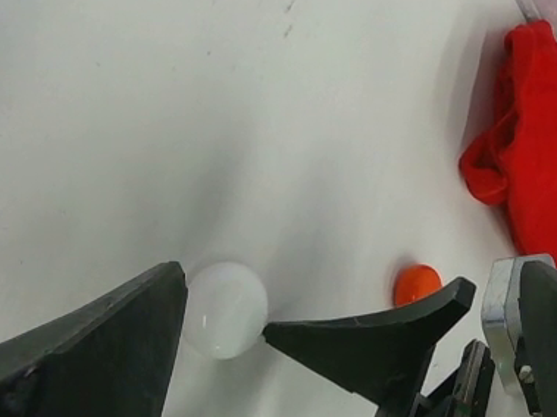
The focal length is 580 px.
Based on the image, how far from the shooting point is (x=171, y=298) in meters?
0.14

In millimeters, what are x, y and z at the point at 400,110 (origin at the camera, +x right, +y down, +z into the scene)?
(94, -75, 433)

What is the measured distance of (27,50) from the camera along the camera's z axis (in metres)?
0.25

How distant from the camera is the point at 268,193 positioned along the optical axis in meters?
0.34

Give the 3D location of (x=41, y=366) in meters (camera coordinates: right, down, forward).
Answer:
(-0.034, 0.023, 0.089)

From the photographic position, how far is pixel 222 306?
1.037 feet

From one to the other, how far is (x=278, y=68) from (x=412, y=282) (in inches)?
7.36

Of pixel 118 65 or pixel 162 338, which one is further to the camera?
pixel 118 65

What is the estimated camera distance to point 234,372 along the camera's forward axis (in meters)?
0.32

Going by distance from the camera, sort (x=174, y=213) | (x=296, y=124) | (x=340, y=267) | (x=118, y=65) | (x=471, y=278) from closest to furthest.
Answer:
(x=118, y=65)
(x=174, y=213)
(x=296, y=124)
(x=340, y=267)
(x=471, y=278)

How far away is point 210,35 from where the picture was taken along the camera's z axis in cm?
31.1

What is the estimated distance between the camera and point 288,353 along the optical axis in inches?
13.19

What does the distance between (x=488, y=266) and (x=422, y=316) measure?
289 millimetres

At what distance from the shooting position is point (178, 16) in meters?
0.30

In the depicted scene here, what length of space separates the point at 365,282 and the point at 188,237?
152mm

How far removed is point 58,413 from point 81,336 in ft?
0.04

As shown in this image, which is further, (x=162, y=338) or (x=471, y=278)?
(x=471, y=278)

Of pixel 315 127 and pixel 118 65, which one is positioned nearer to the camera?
pixel 118 65

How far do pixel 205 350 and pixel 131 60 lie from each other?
15.0 centimetres

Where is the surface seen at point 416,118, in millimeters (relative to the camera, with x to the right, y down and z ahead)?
(111, -73, 450)

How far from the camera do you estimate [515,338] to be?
0.619 feet

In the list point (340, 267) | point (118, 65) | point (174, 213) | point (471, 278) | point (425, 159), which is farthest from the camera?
point (471, 278)

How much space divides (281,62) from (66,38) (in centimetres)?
12.9
